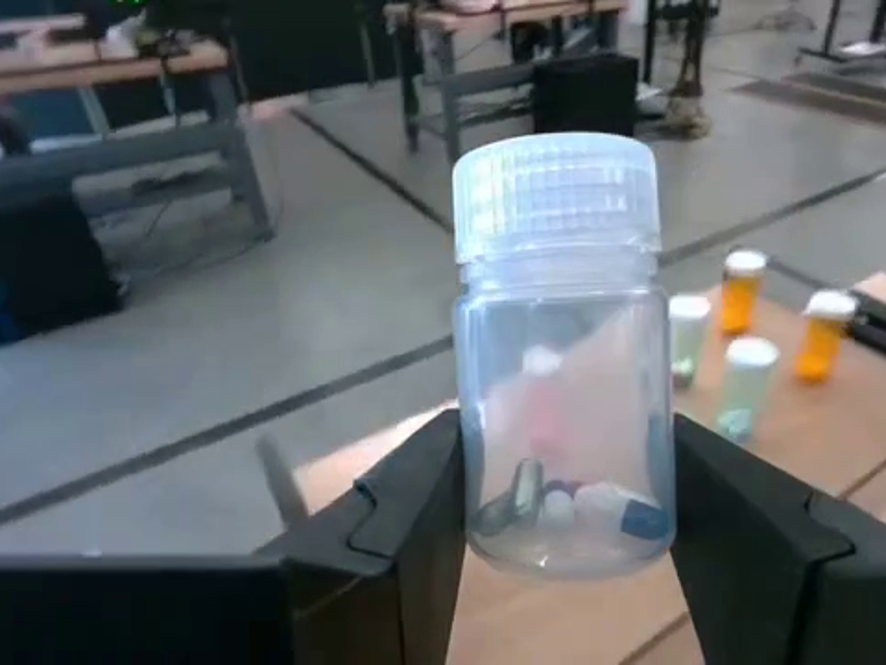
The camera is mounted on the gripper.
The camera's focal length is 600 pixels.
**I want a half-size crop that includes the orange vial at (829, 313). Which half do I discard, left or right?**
left

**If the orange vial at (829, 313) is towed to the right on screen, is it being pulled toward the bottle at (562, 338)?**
no

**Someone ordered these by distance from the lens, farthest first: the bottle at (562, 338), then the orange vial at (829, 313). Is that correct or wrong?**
wrong

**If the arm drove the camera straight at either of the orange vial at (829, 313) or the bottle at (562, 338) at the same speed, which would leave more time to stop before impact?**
the orange vial

